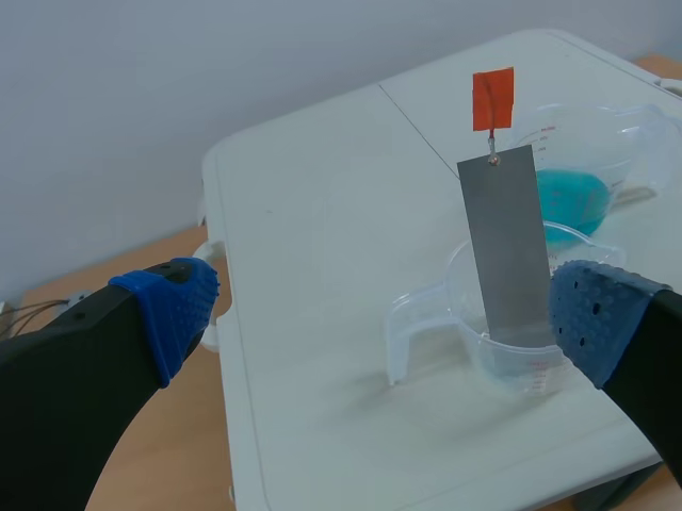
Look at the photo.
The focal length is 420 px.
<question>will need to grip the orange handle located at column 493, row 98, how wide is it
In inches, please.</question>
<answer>0.8 inches</answer>
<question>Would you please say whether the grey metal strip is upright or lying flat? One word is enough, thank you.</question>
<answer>Upright</answer>
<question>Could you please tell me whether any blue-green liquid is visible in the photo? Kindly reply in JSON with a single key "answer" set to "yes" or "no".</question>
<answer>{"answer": "yes"}</answer>
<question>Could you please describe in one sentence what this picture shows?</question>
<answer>A gripper with blue textured fingertips is above a white table, where a grey metal strip with an orange tab stands in a clear plastic measuring cup, near another clear container holding blue-green liquid.</answer>
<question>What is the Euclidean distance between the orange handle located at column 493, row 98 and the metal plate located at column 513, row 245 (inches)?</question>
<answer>3.5 inches</answer>
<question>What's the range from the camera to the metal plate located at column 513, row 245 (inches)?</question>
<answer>10.3 inches</answer>
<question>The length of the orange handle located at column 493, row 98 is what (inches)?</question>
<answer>1.2 inches</answer>
